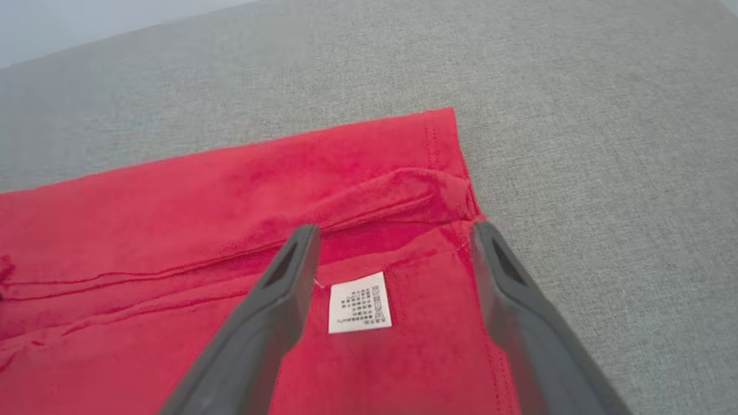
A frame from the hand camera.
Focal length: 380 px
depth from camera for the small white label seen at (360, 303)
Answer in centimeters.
17.3 cm, roughly.

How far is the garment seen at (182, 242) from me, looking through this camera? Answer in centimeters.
It's about 22.2 cm away.

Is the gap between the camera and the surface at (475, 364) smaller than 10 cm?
No

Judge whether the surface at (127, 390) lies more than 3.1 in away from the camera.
Yes

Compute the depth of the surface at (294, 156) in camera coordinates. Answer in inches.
Approximately 9.1 in.

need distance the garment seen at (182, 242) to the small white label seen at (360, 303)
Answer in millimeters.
About 113 mm apart.

